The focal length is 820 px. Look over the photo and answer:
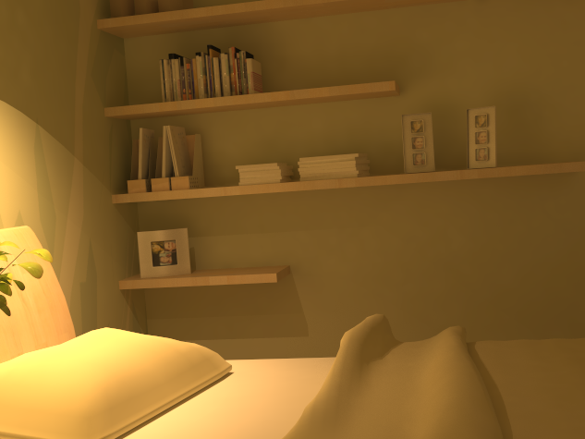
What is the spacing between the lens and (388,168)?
12.5ft

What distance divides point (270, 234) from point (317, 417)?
7.03 ft

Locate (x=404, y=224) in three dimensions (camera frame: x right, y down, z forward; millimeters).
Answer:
(522, 22, 3825)

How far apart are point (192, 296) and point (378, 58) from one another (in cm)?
146

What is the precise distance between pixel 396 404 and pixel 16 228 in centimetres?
153

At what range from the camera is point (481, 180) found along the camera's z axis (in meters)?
3.74

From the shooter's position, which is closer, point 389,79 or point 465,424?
point 465,424

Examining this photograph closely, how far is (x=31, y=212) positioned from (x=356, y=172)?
1.37 metres

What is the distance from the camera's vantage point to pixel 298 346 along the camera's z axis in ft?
13.0

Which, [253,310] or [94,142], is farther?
[253,310]

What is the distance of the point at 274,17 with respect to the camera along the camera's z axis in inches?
148

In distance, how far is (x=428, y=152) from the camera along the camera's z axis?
362 centimetres

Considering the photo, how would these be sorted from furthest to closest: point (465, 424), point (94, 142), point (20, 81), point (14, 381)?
point (94, 142) > point (20, 81) > point (14, 381) > point (465, 424)

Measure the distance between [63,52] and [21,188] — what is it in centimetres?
70

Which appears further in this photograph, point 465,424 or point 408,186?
point 408,186

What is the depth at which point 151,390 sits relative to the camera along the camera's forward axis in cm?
221

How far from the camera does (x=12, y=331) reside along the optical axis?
255cm

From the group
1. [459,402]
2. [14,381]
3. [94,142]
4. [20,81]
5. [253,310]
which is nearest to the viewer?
[459,402]

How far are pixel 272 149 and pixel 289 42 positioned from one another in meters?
0.51

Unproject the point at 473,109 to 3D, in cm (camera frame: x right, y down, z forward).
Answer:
(79, -48, 357)

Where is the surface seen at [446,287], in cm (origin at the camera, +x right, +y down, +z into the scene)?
(72, 32, 381)

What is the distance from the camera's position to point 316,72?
386cm

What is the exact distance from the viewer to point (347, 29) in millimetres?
3818
